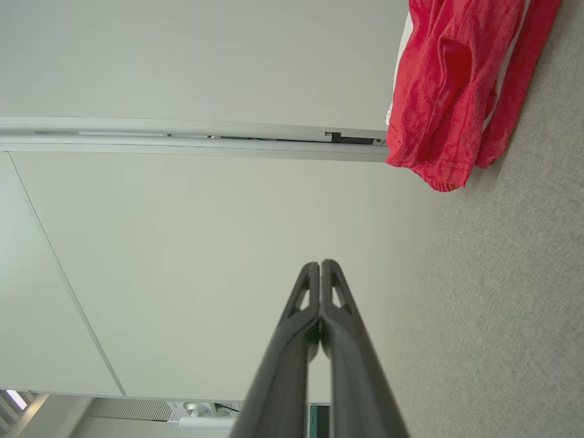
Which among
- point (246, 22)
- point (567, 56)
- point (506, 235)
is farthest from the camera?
point (246, 22)

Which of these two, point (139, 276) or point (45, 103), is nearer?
point (45, 103)

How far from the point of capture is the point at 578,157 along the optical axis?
0.463 feet

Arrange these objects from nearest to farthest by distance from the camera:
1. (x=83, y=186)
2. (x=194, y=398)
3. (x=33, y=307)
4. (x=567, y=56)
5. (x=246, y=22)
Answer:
1. (x=567, y=56)
2. (x=246, y=22)
3. (x=83, y=186)
4. (x=33, y=307)
5. (x=194, y=398)

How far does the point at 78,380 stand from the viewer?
109.8cm

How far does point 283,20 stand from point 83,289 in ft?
2.872

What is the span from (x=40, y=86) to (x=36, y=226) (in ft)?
1.154

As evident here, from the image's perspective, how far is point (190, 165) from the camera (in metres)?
0.693

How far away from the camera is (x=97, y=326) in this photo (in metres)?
0.951

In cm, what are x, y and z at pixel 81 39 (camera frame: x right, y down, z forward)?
(-40.5, -34.7, 58.9)

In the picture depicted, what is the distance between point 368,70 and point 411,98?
431mm

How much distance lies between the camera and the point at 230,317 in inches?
35.88

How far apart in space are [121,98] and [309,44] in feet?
1.322

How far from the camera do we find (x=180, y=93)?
631 mm

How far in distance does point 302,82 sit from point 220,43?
172 mm

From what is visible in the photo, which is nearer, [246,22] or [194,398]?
[246,22]

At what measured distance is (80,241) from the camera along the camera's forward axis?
31.92 inches

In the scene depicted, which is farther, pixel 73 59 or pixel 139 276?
pixel 139 276

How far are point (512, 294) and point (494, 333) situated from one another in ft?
0.125

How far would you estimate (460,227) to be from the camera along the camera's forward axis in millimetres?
273

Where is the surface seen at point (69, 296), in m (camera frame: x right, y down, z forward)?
(-0.637, 0.223, 0.894)

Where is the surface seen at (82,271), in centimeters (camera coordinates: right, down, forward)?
(-57.1, 14.2, 85.1)

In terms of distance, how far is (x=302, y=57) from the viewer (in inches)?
22.90
